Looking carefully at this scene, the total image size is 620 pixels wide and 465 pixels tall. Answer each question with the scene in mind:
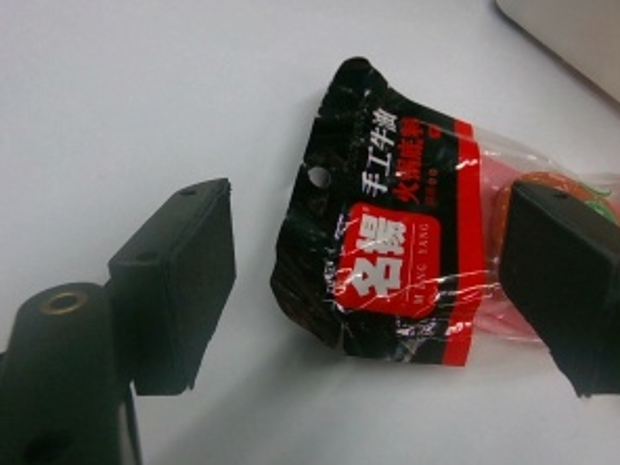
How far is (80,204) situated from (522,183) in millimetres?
138

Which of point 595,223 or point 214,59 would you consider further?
point 214,59

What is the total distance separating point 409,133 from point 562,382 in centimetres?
10.8

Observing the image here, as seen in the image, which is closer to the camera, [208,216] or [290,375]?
[208,216]

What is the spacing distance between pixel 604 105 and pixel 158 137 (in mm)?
219

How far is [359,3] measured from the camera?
0.235 m

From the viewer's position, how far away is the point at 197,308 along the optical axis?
8.5 centimetres

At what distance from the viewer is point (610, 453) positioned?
142 mm

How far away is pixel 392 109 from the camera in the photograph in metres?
0.187

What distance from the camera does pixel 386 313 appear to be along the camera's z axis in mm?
136

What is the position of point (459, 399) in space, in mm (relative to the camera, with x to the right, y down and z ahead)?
(49, 54, 144)

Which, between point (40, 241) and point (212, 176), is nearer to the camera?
point (40, 241)

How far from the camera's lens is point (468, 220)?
156mm

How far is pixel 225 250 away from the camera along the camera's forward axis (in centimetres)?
10.0

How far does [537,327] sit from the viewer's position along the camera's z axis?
0.300ft

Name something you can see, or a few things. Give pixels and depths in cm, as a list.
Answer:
- packet (401, 256): 14.7 cm

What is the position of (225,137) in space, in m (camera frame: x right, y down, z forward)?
(-0.033, -0.037, 0.180)

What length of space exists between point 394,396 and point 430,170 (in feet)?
0.275
